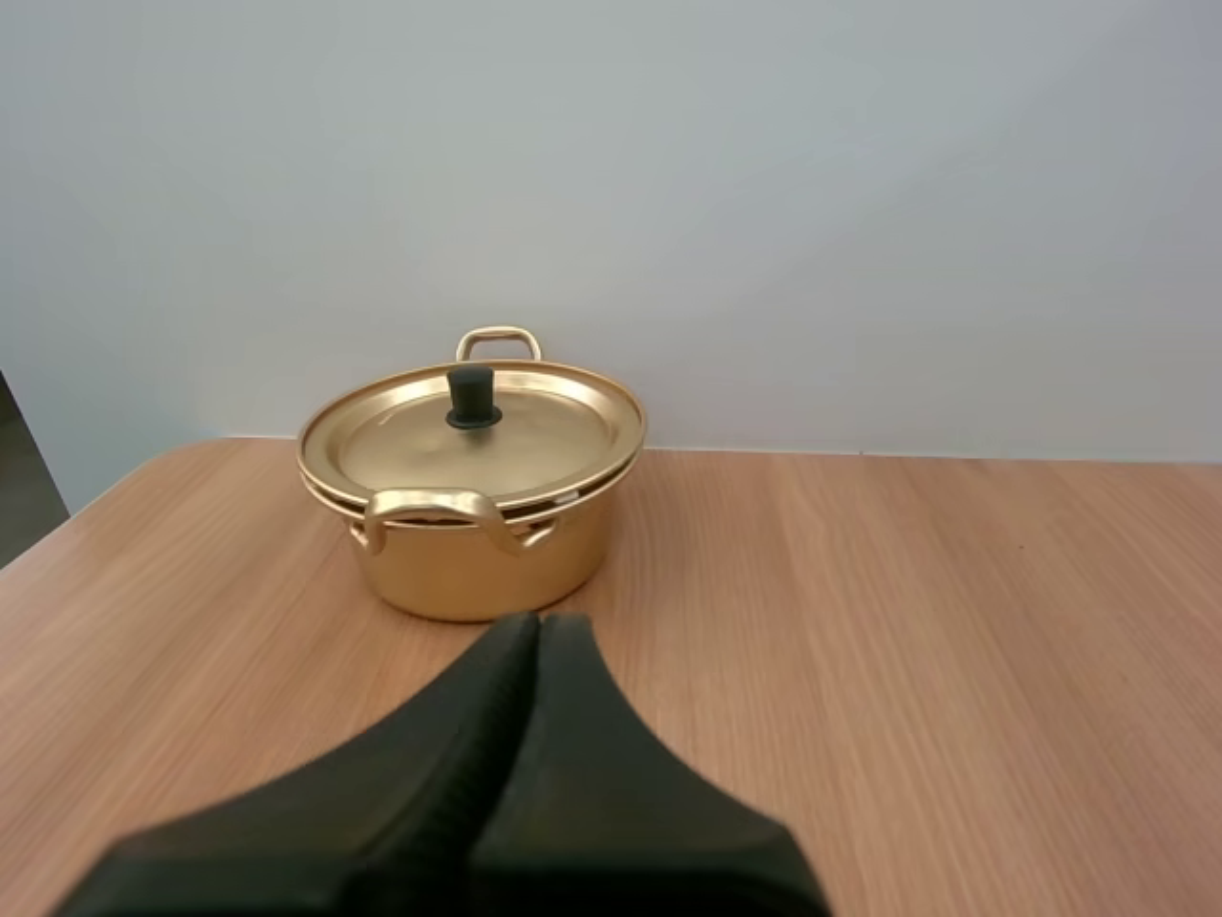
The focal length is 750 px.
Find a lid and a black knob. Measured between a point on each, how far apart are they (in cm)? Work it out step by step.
Lid: pixel (520, 430), depth ≈ 36.5 cm
Black knob: pixel (472, 411), depth ≈ 36.3 cm
Offset across the image ≈ 2.5 cm
Depth offset = 36.5 - 36.3 = 0.2 cm
Distance = √(offset across the image² + depth offset²) = √(2.5² + 0.2²) = 2.5 cm
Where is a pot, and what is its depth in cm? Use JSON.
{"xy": [468, 476], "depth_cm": 32.2}
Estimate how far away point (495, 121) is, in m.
0.413
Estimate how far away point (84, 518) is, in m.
0.440
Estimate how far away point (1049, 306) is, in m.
0.447
